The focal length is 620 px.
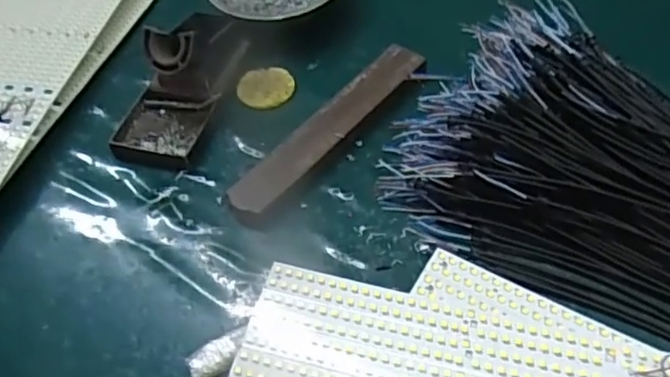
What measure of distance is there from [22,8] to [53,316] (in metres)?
0.327

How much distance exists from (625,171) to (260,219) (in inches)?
9.57

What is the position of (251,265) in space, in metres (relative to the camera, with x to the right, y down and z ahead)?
(-0.056, 0.052, 0.421)

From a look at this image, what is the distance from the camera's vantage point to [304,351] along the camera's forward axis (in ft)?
1.089

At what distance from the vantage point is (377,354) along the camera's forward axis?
12.96 inches

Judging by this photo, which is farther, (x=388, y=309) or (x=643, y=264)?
(x=643, y=264)

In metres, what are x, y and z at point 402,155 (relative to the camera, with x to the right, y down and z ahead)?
(0.048, -0.023, 0.441)

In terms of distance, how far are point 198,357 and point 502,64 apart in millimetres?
273

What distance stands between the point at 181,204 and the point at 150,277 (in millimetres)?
64

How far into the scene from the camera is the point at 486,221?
420 millimetres

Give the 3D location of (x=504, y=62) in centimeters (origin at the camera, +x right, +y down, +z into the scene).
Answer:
(11.5, -8.5, 42.1)

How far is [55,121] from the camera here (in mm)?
512

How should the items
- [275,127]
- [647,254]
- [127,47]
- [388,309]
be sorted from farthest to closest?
[127,47]
[275,127]
[647,254]
[388,309]

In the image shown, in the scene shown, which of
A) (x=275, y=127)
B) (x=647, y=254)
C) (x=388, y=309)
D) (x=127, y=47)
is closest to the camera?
(x=388, y=309)

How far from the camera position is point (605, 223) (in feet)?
1.285

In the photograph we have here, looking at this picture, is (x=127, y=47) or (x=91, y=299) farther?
(x=127, y=47)

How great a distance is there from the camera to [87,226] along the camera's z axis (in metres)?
0.444

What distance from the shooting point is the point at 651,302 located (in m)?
0.380

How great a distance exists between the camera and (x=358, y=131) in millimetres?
489

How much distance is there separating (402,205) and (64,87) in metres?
0.301

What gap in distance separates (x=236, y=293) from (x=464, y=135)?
0.603ft

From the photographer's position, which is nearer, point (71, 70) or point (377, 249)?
point (377, 249)

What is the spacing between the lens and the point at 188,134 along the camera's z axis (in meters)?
0.493
